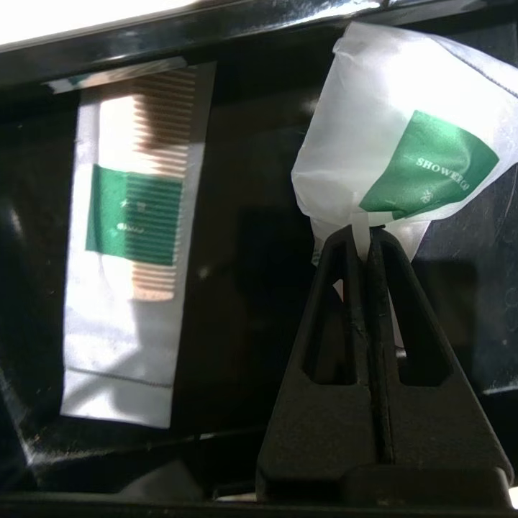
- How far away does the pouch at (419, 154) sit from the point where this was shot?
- 108 millimeters
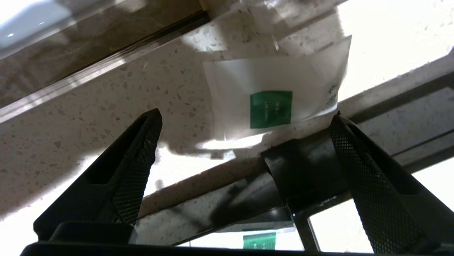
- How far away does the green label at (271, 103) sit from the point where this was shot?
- 146 millimeters
